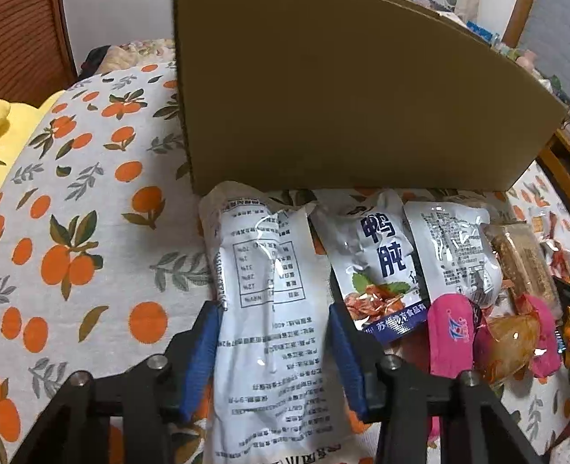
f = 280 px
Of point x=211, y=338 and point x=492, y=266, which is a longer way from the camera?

point x=492, y=266

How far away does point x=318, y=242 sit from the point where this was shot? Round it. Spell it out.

fifteen centimetres

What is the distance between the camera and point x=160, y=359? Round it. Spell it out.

seven centimetres

